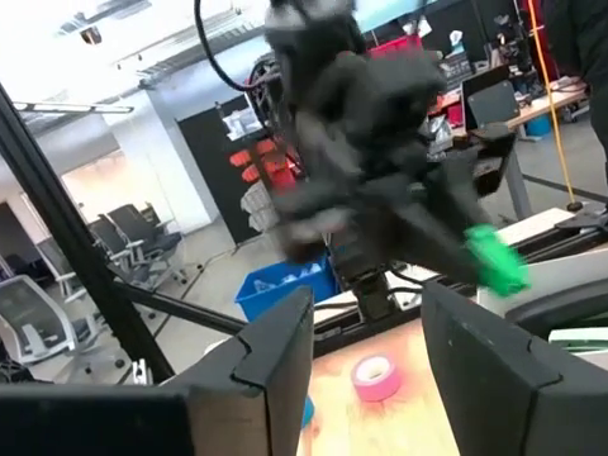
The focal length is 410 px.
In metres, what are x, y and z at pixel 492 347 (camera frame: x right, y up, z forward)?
(0.032, -0.021, 0.068)

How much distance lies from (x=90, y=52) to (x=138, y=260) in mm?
2206

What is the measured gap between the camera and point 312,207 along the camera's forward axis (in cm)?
24.4

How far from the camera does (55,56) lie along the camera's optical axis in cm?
412.4

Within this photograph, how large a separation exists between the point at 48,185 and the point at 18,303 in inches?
121.50

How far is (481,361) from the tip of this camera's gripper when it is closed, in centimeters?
4.0

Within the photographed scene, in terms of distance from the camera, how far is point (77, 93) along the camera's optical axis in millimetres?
4762

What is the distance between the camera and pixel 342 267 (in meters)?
0.58

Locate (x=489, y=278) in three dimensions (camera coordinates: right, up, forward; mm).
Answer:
(98, -26, 210)

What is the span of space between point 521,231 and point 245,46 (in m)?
4.83

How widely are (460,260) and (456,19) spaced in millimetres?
5115

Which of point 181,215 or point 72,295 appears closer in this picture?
point 72,295

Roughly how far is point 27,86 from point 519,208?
15.270ft

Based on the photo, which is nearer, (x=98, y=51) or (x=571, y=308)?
(x=571, y=308)

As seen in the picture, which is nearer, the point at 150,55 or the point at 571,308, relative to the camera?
the point at 571,308

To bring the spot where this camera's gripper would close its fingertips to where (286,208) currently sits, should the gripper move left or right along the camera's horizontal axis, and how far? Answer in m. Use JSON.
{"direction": "left", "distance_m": 0.026}

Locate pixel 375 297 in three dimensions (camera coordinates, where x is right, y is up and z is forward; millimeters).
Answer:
(110, -105, 619)

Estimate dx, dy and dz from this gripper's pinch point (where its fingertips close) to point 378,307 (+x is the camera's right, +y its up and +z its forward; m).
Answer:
(0.097, -0.102, 0.514)

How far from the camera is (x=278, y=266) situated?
2.64m

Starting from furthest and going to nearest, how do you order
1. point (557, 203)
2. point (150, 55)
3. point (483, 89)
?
point (150, 55) → point (557, 203) → point (483, 89)

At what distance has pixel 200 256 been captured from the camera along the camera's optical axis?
4941mm

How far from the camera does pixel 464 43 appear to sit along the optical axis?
14.770 feet

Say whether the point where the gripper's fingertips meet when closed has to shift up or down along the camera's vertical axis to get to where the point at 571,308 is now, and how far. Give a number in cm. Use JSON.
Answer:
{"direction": "down", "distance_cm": 6.7}

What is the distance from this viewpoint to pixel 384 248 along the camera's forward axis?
0.26 metres

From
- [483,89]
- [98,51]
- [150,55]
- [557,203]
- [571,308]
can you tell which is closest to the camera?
[571,308]

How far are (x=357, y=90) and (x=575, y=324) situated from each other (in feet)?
1.17

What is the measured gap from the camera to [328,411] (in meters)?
0.52
